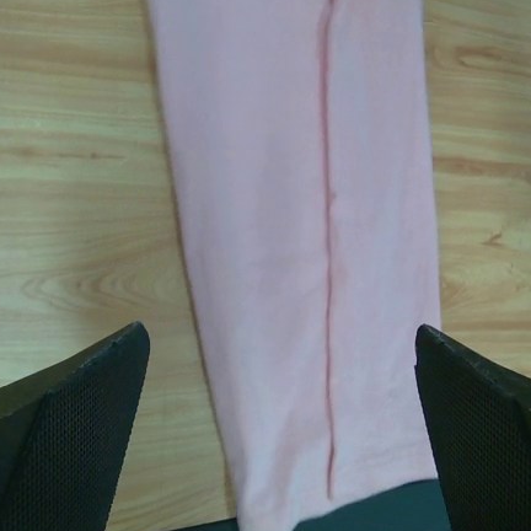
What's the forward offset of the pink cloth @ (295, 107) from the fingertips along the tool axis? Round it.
approximately 24 cm
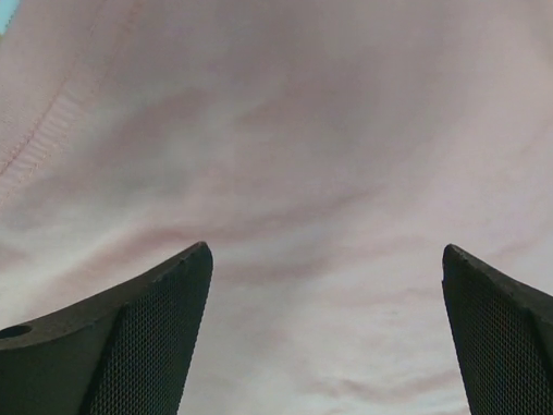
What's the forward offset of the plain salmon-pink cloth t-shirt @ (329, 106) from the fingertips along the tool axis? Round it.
approximately 5 cm
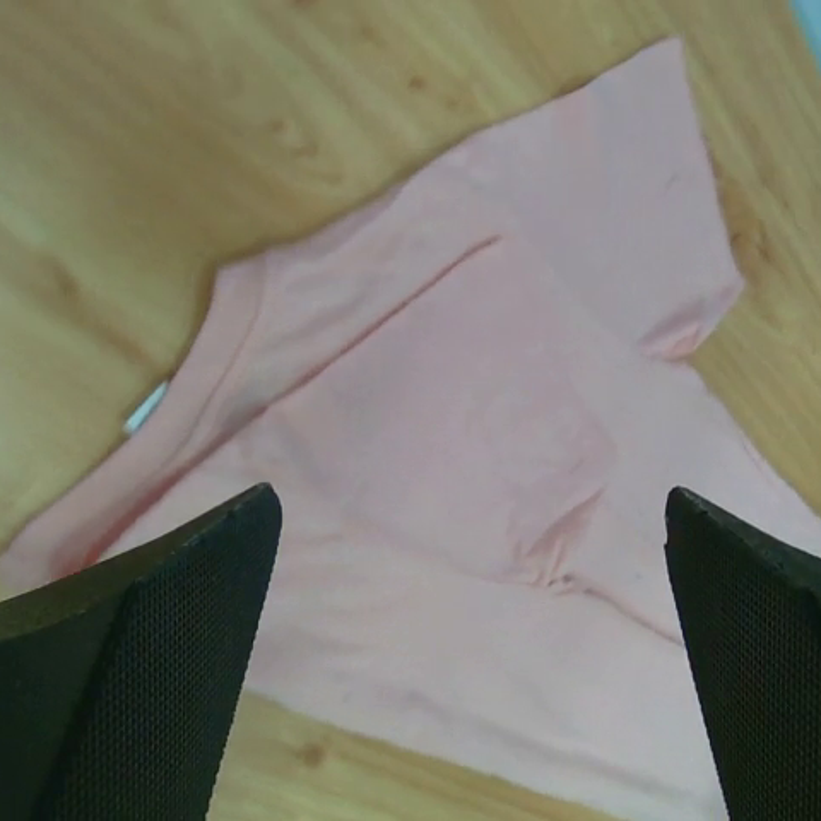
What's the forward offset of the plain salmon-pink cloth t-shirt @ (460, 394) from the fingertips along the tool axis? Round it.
approximately 17 cm
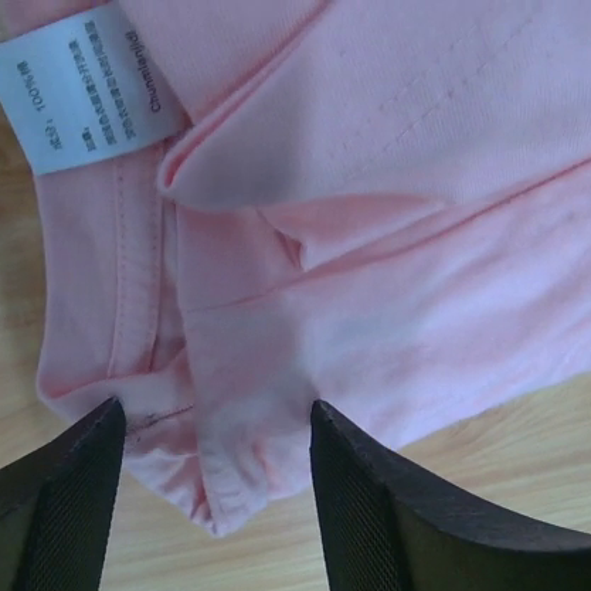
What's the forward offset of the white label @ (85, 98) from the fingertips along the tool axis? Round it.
approximately 2 cm
